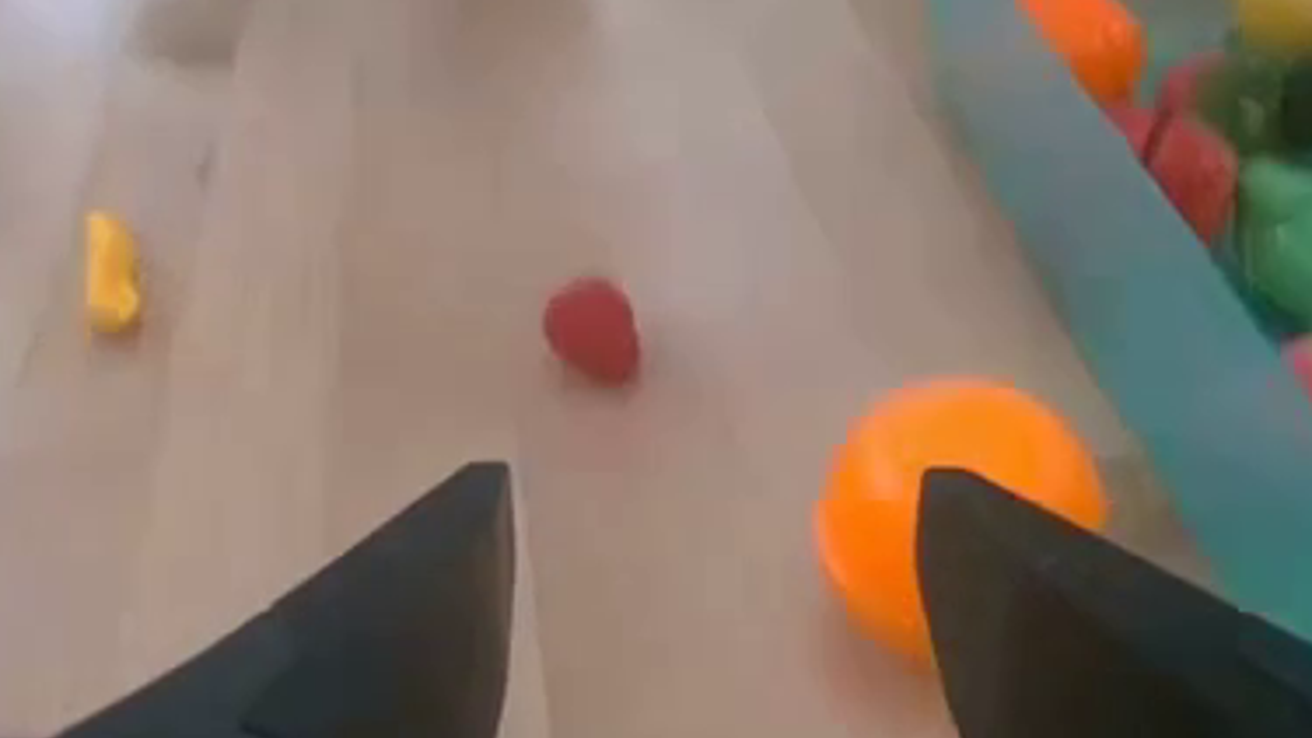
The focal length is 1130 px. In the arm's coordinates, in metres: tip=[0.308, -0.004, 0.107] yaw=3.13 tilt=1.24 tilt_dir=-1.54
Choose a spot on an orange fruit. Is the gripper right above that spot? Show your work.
Orange fruit: pixel (1093, 33)
Going straight down, the gripper lands: below the picture
Gap right in the picture ≈ 0.116 m
Gap up in the picture ≈ 0.230 m
Picture right, in the arm's axes = (cos(yaw), sin(yaw)) = (cos(3.13), sin(3.13)) = (-1.000, 0.012)
Picture up, in the arm's axes = (-sin(yaw), cos(yaw)) = (-0.012, -1.000)
Move = gap right × picture right + gap up × picture up = 0.116 × (-1.000, 0.012) + 0.230 × (-0.012, -1.000) = (-0.119, -0.229) m
New position = tip + move = (0.308, -0.004) + (-0.119, -0.229) = (0.189, -0.233) m
Length of the move = √((-0.119)² + (-0.229)²) = 0.258 m
Lined up (within 0.02 m)? 0.258 ≥ 0.02, so no
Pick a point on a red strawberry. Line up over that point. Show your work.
Red strawberry: pixel (589, 313)
Going straight down, the gripper lands: below the picture
Gap right in the picture ≈ -0.032 m
Gap up in the picture ≈ 0.156 m
Picture right, in the arm's axes = (cos(yaw), sin(yaw)) = (cos(3.13), sin(3.13)) = (-1.000, 0.012)
Picture up, in the arm's axes = (-sin(yaw), cos(yaw)) = (-0.012, -1.000)
Move = gap right × picture right + gap up × picture up = -0.032 × (-1.000, 0.012) + 0.156 × (-0.012, -1.000) = (0.030, -0.156) m
New position = tip + move = (0.308, -0.004) + (0.030, -0.156) = (0.338, -0.160) m
Length of the move = √(0.030² + (-0.156)²) = 0.159 m
Lined up before the move (within 0.02 m)? 0.159 ≥ 0.02, so no
